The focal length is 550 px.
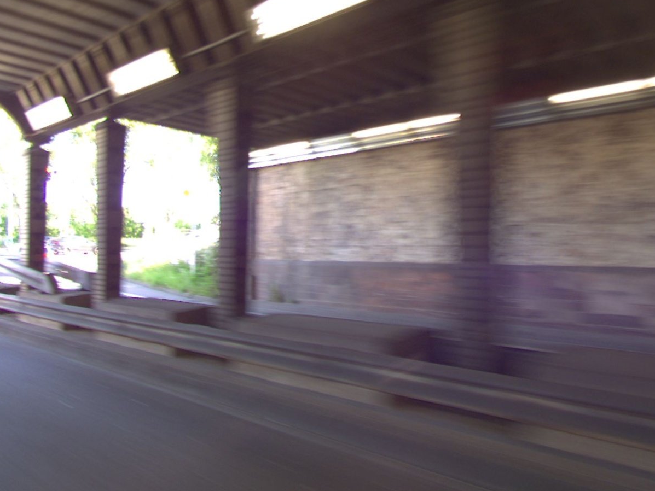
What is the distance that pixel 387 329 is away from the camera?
1205 centimetres

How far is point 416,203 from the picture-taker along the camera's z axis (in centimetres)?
1235

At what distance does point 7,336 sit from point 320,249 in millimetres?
7249

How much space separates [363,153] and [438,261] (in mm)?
3247

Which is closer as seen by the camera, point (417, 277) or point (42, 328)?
point (42, 328)

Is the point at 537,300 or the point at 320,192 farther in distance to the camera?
the point at 320,192

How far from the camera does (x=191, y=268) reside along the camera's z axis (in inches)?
788

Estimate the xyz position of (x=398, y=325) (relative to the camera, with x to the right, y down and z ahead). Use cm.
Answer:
(159, 171, 1210)

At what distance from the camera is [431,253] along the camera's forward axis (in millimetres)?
12062

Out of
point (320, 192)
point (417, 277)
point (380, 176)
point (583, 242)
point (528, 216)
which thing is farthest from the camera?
point (320, 192)

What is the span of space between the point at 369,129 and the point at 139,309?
7.47 metres

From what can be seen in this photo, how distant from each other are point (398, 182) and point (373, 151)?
0.97m

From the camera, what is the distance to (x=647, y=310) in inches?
353

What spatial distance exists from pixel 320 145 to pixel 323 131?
0.76m

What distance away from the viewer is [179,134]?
14210 millimetres

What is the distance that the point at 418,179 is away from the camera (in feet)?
40.4

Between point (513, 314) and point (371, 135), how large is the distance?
5058mm

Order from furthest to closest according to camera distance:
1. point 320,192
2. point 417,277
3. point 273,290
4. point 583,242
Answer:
point 273,290 → point 320,192 → point 417,277 → point 583,242

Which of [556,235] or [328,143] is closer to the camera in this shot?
[556,235]

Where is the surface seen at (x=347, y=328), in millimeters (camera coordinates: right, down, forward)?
(454, 1792, 12227)

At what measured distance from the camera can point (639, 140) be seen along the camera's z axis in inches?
361

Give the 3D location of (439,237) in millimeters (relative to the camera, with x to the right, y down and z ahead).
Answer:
(2488, -187, 11916)

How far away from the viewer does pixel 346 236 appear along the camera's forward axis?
1381 centimetres
